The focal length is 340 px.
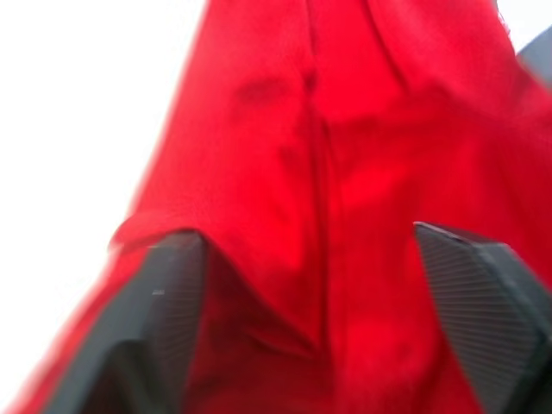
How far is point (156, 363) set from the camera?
0.061 meters

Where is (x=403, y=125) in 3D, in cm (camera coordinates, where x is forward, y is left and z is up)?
(16.1, -6.0, 3.8)

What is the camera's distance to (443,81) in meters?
0.164

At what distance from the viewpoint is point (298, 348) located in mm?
113

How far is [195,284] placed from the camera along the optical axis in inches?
3.24

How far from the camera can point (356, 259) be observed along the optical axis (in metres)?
0.132

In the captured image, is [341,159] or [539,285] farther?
[341,159]

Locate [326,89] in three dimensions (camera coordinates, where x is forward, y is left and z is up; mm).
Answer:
(166, -25, 57)

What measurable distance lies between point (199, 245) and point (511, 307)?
0.228ft

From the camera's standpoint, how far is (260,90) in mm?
149

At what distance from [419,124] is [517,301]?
0.381 feet

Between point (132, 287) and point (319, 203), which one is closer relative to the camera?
point (132, 287)

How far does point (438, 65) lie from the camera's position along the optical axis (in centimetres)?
16.6

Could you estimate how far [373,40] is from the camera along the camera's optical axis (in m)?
0.179

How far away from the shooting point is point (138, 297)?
0.063 metres

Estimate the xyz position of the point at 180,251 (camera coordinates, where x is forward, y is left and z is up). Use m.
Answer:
(0.077, 0.022, -0.010)

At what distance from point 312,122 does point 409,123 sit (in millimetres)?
47

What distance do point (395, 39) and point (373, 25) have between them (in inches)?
0.72

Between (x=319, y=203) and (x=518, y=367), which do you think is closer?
(x=518, y=367)

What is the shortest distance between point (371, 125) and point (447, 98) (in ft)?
0.132

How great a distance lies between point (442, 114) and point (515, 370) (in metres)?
0.128
